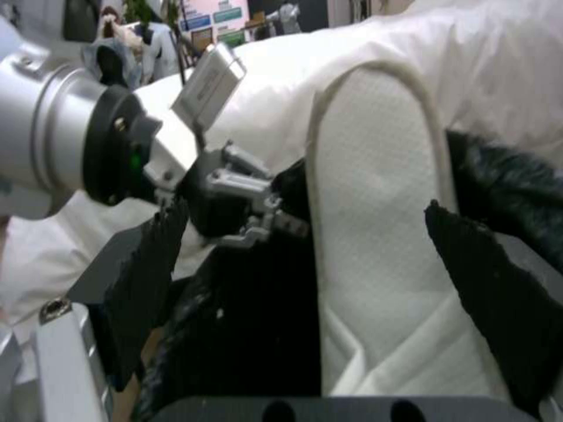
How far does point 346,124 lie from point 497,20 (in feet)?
1.460

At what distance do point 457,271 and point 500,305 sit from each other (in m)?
0.018

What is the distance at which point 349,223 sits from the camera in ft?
0.580

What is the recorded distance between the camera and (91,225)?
0.504 meters

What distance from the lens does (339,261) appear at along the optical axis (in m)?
0.182

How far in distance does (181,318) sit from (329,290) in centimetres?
10.9

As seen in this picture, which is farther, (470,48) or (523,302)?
(470,48)

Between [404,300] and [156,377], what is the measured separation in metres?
0.162

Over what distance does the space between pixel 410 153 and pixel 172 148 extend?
0.502 feet

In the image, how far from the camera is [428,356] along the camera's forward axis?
0.147 metres

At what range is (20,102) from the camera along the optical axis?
0.631ft

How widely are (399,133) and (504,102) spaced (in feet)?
1.367

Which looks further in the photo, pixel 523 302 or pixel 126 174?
pixel 126 174

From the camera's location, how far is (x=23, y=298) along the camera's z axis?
43.2cm

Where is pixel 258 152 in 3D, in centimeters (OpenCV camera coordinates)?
(-3.9, -6.9, 45.2)

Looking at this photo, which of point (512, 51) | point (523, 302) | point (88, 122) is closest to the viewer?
point (523, 302)

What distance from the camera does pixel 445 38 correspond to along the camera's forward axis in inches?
17.46

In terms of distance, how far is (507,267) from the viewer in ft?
0.270

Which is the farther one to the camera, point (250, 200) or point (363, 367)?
point (250, 200)

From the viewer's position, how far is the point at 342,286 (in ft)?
0.588

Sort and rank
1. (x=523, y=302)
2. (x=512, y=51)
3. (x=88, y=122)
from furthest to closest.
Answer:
(x=512, y=51) > (x=88, y=122) > (x=523, y=302)

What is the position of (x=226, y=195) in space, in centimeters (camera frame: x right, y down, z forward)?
(-4.2, -0.8, 20.7)

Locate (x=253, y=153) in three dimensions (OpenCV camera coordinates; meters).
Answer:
(-0.047, -0.068, 0.451)
